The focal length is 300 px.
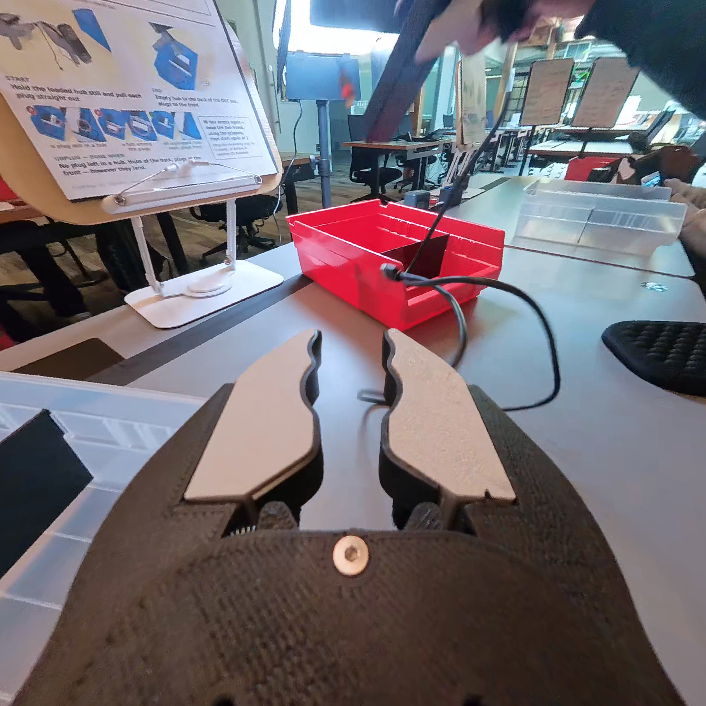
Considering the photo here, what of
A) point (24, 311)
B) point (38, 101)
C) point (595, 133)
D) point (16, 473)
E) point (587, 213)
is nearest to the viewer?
point (16, 473)

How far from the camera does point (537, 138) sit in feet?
13.58

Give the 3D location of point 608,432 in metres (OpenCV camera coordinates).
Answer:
(0.238, 0.075, 0.276)

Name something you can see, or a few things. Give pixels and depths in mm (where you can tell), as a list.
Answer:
- red bin [343,263]: 430 mm
- grey table [573,477]
- white stand [198,290]: 491 mm
- clear plastic bin [596,225]

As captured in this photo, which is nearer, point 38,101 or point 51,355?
point 38,101

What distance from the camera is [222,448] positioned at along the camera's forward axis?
0.07m

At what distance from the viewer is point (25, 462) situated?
190 millimetres

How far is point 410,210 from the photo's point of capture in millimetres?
548

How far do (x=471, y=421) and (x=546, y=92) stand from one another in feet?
9.01

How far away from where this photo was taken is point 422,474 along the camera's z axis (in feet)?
0.22

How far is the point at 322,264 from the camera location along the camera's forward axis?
482mm

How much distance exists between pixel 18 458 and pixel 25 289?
229.9 cm

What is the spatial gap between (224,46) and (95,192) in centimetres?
29.2

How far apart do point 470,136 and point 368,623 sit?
4.282 feet

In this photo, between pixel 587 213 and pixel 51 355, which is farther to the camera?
pixel 587 213

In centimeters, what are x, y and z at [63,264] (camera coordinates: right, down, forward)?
(-226.2, -68.9, 231.7)

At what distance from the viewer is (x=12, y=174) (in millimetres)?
288

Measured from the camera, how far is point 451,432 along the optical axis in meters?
0.08
